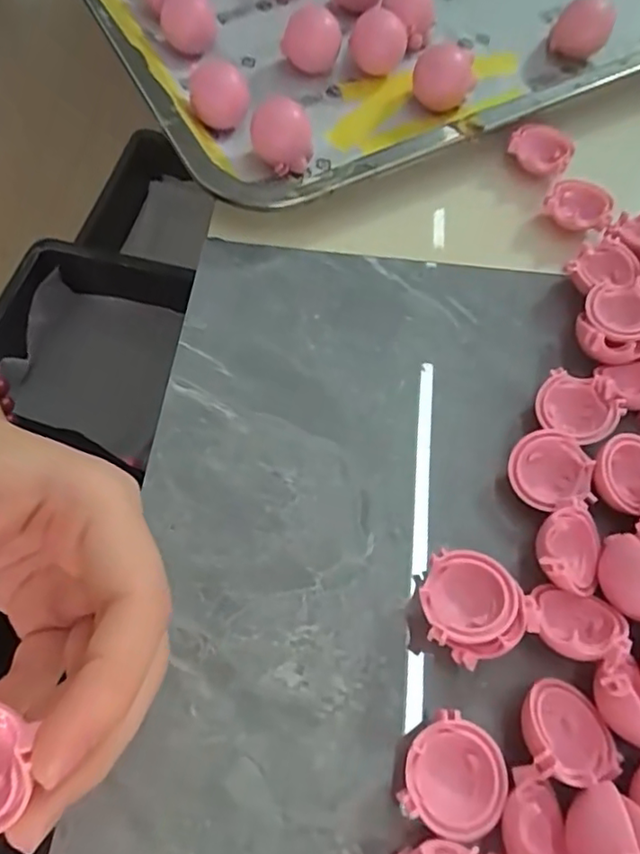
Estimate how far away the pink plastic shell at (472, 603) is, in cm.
19.3
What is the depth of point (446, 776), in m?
0.169
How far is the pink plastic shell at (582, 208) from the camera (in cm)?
27.6
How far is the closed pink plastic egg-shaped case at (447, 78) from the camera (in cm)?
31.8
